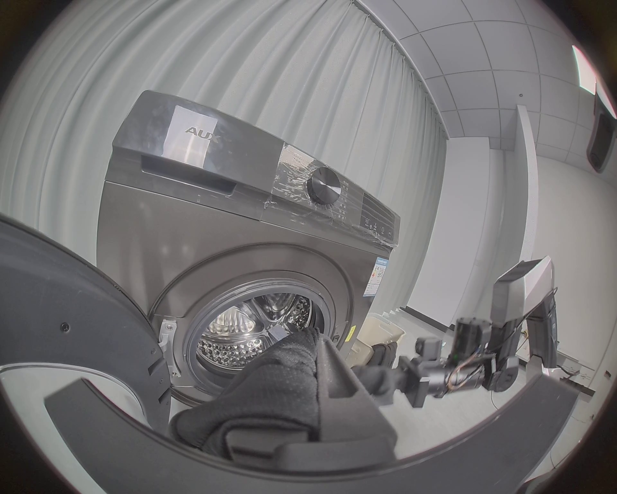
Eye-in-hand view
Which is the more faraway one, pixel column 270, row 128 or pixel column 194, row 184? pixel column 270, row 128
Camera distance of pixel column 416, row 208 (centimetres)? A rough figure will do. 161 cm
How far would I have to move to get from pixel column 351, row 140 to pixel column 270, row 128 in a straight line (centimetres)? A rough figure will do. 53 cm
Pixel column 335, row 285 or pixel column 367, row 103: which one is farther away from the camera? pixel column 367, row 103
Pixel column 351, row 140 closer than pixel column 290, row 135? no
Estimate, in the real 3D scene, the distance from pixel column 416, row 208 to pixel column 194, row 184. Report lengths in centimetres. A rough figure will do. 199 cm
What is the Euclidean distance between pixel column 335, row 285 and pixel column 290, row 135 (centimetres)? A rough figure will do. 75 cm
